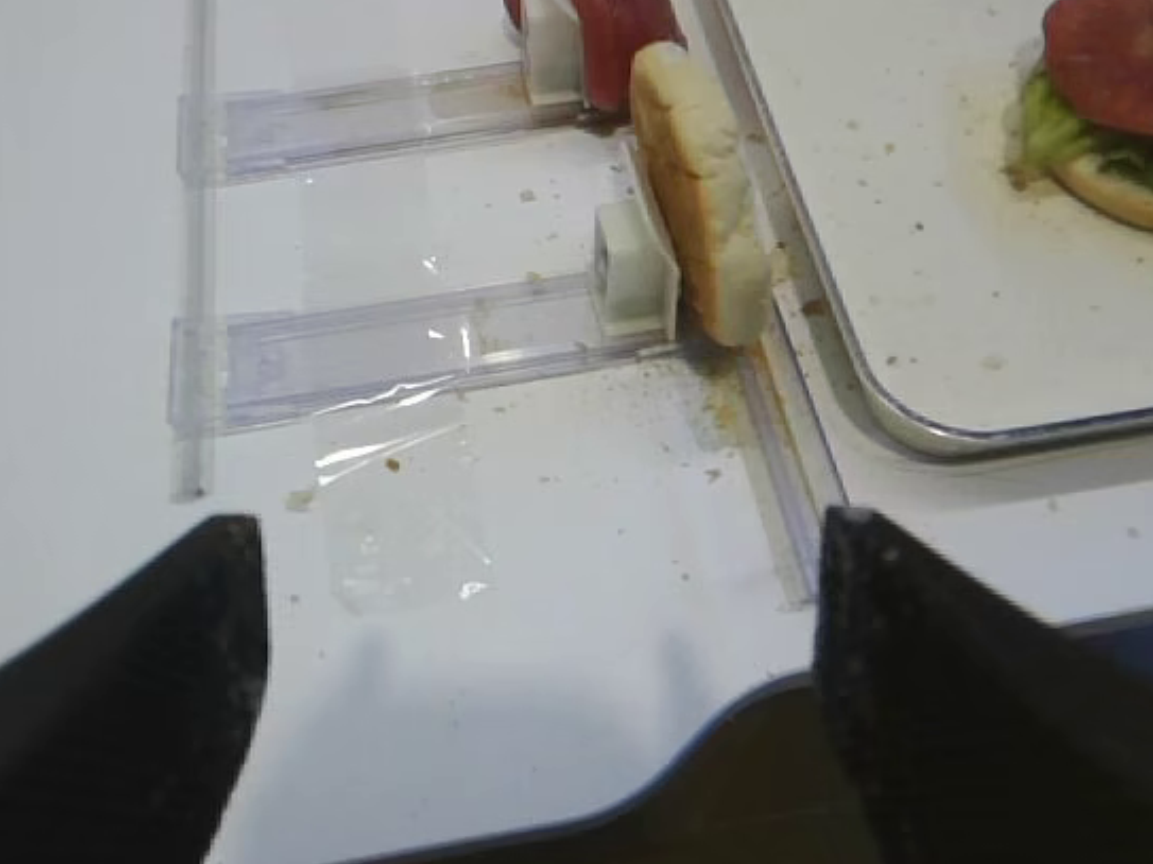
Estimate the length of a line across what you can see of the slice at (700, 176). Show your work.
Actual size: about 8.2 cm
Opposite edges: (661, 43), (750, 342)
Apparent size = sqrt((750 - 661)^2 + (342 - 43)^2) = 312 px
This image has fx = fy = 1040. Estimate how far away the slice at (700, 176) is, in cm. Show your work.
Depth = focal length * actual size / apparent size = 1040 * 8.2 / 312 = 27.3 cm
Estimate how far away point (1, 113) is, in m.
0.390
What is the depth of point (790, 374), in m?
0.314
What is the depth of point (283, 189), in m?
0.364
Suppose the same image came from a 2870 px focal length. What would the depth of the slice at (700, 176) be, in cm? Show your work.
Depth = focal length * actual size / apparent size = 2870 * 8.2 / 312 = 75.4 cm
